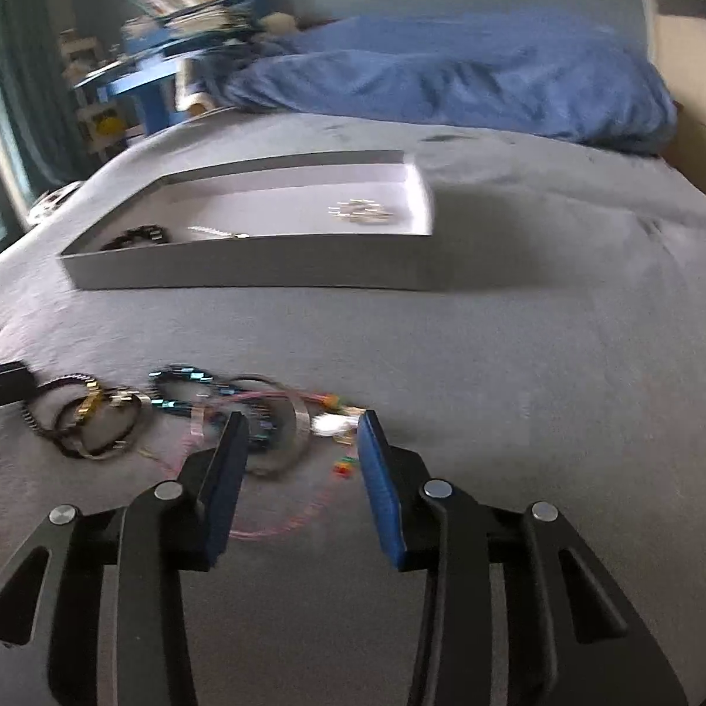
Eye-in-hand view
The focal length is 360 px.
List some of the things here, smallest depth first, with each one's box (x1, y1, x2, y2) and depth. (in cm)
1. silver bangle bracelet: [191, 374, 310, 477]; 14.1 cm
2. black beaded bracelet: [21, 373, 103, 441]; 18.3 cm
3. silver hair clip: [329, 199, 394, 224]; 28.4 cm
4. gray shallow box: [60, 151, 433, 290]; 30.6 cm
5. black beaded bracelet: [100, 224, 169, 251]; 31.6 cm
6. blue desk: [97, 51, 200, 135]; 125.2 cm

